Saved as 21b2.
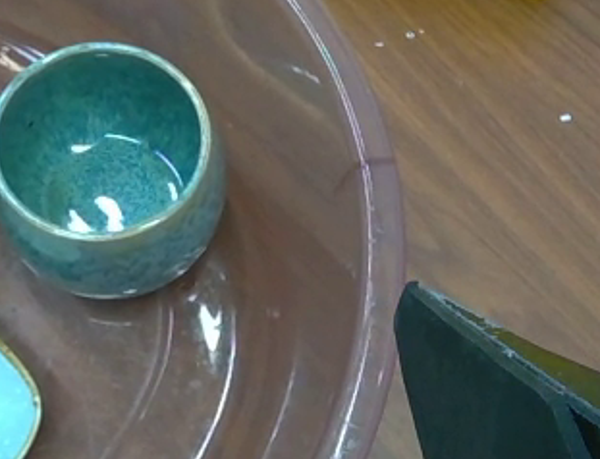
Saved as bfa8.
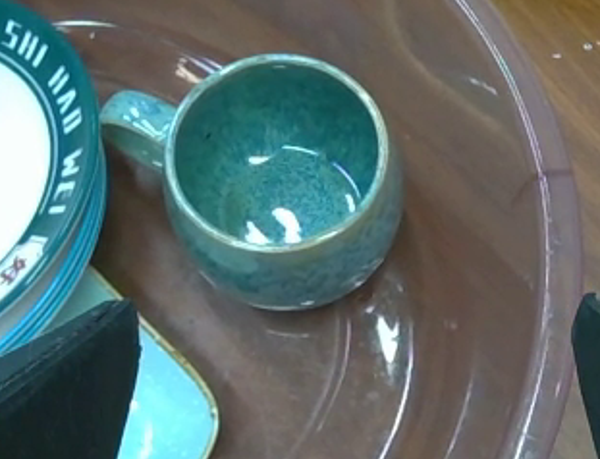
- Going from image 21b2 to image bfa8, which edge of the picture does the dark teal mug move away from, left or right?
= left
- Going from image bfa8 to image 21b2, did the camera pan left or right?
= right
